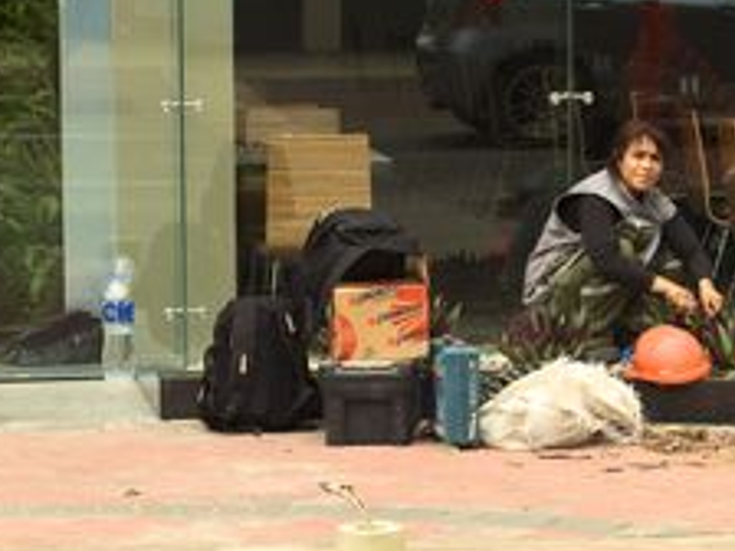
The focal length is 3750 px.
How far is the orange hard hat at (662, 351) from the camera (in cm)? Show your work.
Endpoints: (625, 365), (712, 365)
True size ≈ 34.4 cm
Size in the image = 712 − 625 = 87 px
Depth = focal length × true size / size in the image = 3750 × 34.4 / 87 = 1482.8 cm
